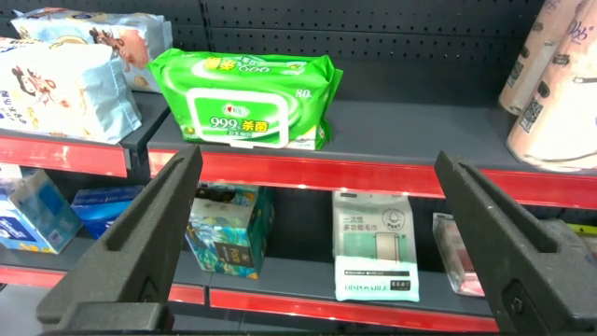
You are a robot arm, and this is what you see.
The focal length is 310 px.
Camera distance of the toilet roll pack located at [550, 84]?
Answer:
It's 332mm away.
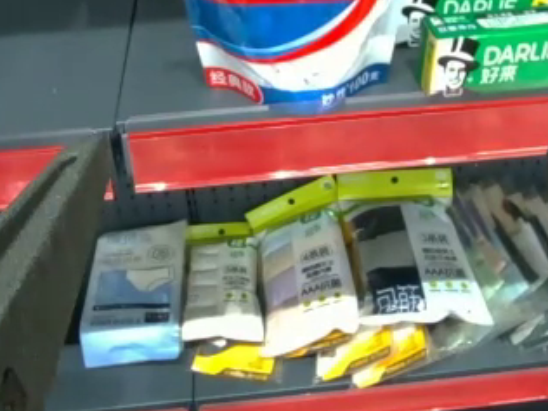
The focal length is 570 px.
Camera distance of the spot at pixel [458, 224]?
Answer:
It's 828mm away.
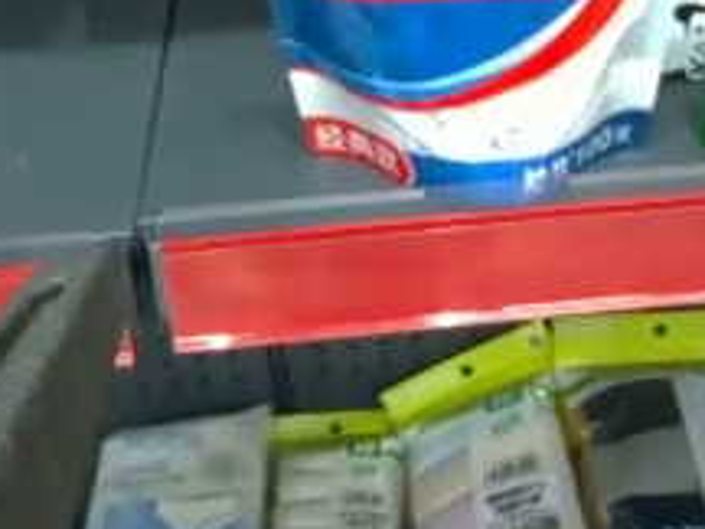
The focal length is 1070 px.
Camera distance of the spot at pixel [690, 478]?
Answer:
It's 761mm away.
